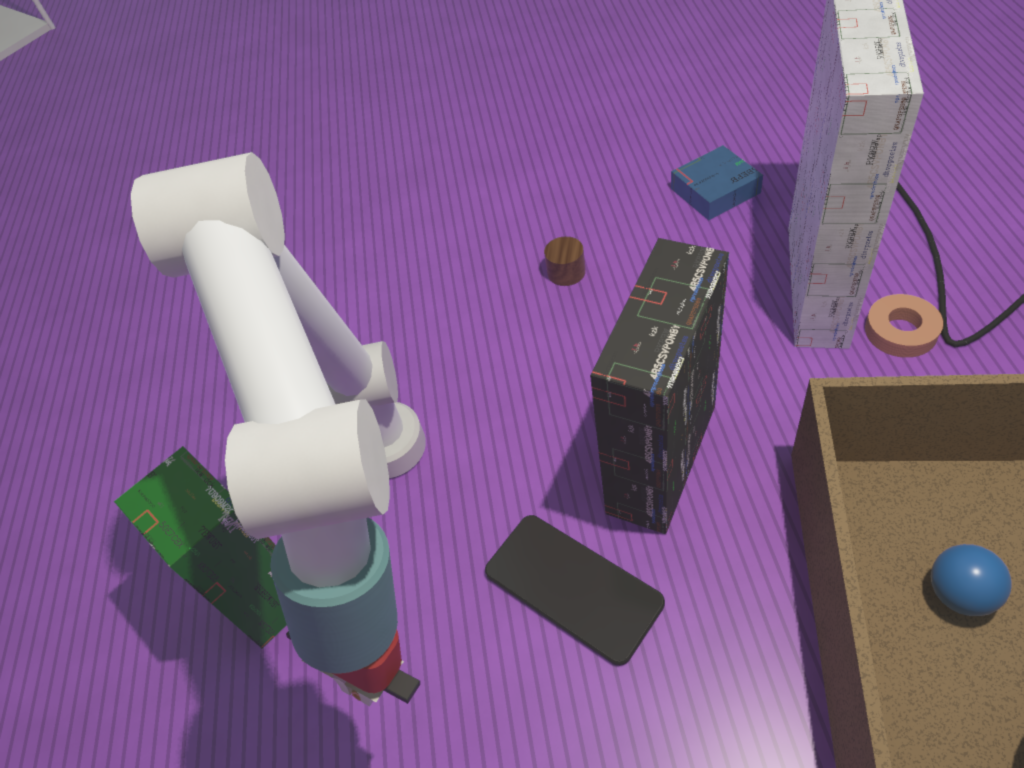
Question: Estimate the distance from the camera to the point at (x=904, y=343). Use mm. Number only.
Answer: 800

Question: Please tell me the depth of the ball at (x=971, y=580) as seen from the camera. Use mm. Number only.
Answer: 617

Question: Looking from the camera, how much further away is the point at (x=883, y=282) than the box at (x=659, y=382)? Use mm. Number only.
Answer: 302

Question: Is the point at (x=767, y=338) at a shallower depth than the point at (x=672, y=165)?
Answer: yep

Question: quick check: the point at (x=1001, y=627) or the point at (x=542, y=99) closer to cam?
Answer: point at (x=1001, y=627)

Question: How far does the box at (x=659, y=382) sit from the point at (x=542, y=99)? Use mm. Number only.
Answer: 730

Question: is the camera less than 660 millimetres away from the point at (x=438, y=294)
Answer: nope

